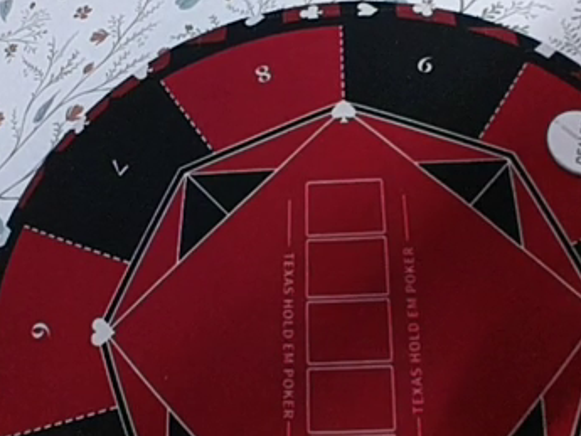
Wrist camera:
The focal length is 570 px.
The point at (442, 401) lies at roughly 28.1 centimetres from the camera.
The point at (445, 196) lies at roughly 32.9 centimetres from the camera.
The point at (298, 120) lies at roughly 36.5 centimetres from the camera.
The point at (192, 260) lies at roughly 33.4 centimetres from the camera.
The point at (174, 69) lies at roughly 39.8 centimetres from the camera.
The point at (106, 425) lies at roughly 29.8 centimetres from the camera.
